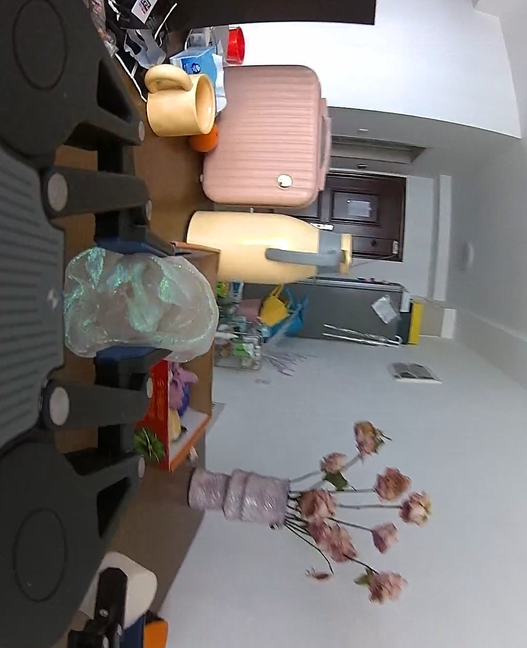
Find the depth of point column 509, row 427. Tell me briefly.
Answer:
Roughly 1610 millimetres from the viewpoint.
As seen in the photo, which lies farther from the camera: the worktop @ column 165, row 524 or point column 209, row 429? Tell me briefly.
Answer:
The farther one is point column 209, row 429.
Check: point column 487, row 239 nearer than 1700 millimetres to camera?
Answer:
No
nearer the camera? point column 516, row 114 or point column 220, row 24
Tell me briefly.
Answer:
Point column 220, row 24 is closer to the camera.
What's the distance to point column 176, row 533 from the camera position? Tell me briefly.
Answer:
It's about 751 millimetres away.
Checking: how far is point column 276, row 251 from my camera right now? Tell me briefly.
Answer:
Approximately 629 millimetres.
